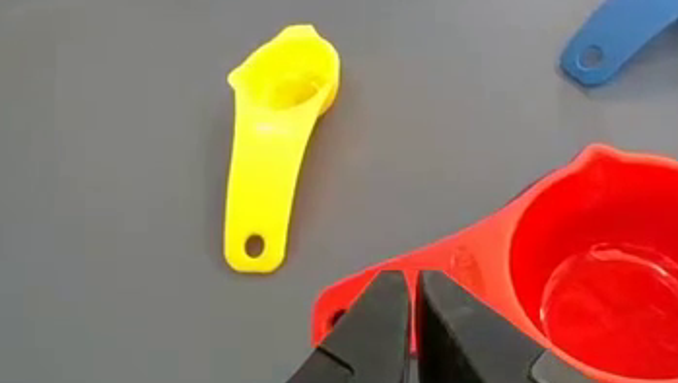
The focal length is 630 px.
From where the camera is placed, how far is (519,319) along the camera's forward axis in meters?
0.173

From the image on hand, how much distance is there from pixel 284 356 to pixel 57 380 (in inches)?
4.08

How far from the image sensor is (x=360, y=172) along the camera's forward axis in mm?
301

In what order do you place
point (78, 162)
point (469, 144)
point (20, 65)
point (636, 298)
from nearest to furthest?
point (636, 298) < point (469, 144) < point (78, 162) < point (20, 65)

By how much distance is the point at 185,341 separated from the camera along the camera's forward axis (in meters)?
0.272

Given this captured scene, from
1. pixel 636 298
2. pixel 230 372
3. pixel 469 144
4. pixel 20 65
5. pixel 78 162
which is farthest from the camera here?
pixel 20 65

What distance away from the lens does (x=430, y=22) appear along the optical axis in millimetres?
350

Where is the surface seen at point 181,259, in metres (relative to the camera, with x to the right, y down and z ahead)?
(-0.073, 0.032, 0.298)

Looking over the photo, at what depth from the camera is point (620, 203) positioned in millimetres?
201

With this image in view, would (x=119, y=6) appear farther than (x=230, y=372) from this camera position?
Yes

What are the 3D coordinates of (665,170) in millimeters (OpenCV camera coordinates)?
(100, -7, 190)

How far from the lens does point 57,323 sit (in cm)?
29.5

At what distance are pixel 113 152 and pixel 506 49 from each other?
0.711ft

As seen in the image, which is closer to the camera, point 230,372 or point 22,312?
point 230,372

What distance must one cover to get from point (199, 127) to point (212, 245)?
80 mm

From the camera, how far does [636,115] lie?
0.278 meters

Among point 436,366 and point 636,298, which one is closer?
point 436,366

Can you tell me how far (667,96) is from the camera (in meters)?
0.279

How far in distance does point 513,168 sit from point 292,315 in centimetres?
11.6

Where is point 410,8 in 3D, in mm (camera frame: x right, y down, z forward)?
(41, -103, 361)

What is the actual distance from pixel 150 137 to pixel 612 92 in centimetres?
23.8

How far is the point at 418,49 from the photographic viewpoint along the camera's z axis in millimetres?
340

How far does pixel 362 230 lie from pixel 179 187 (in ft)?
0.336
